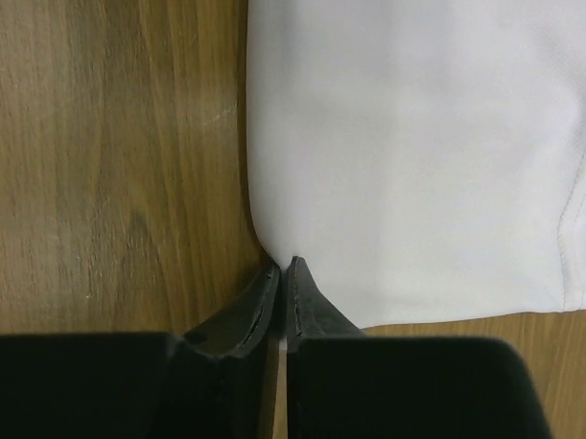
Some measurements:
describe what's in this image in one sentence A dark gripper's fingertips are at the edge of a plain white cloth lying on a brown wood-grain surface.
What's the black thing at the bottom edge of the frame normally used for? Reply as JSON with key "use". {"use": "gripping and picking up objects"}
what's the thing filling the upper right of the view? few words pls a white cloth
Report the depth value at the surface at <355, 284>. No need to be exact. About 6 inches.
